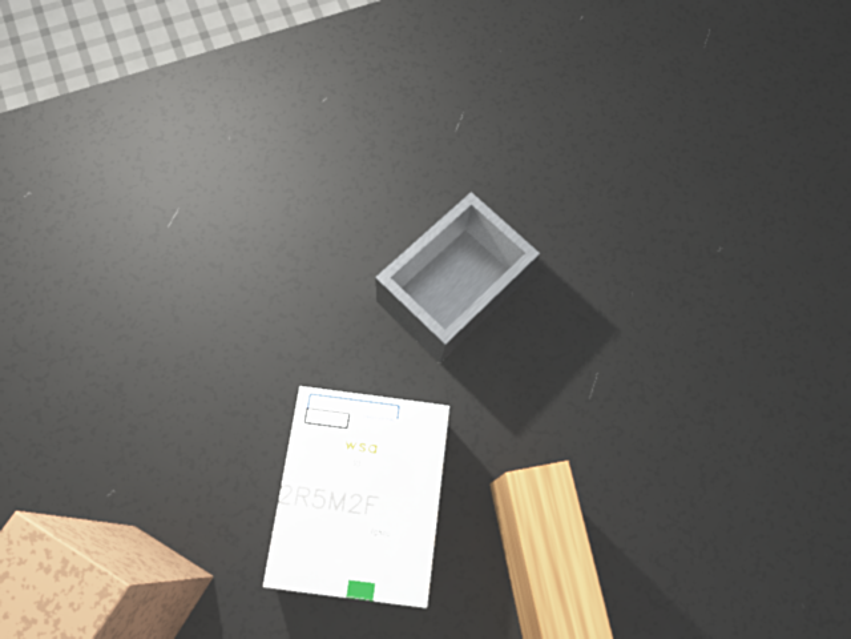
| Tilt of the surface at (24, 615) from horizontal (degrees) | 0 |
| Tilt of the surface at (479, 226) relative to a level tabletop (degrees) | 90 |
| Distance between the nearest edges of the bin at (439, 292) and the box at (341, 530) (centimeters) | 4.2 |
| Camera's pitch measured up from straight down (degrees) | 19 |
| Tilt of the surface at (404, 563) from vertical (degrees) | 90 |
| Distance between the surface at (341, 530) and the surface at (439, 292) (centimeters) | 19.3 |
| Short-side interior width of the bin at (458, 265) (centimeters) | 5.4 |
